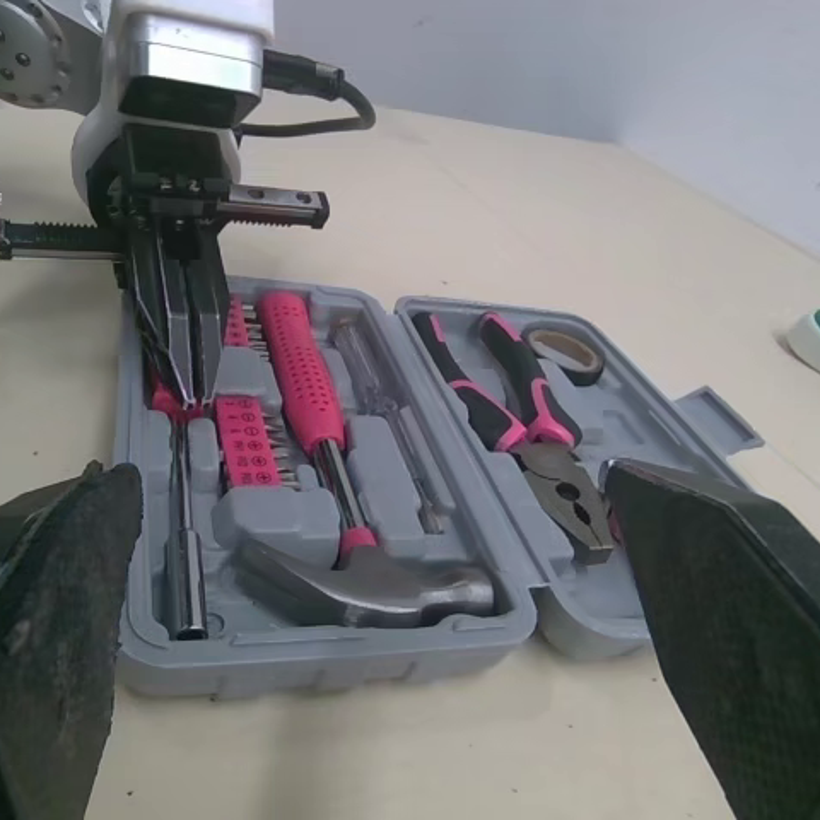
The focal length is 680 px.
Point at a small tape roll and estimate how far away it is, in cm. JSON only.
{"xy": [581, 359], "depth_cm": 34.9}
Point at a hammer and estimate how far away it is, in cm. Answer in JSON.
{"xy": [369, 590], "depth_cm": 19.0}
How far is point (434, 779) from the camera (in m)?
0.169
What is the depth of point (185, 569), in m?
0.190
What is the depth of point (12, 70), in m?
0.284
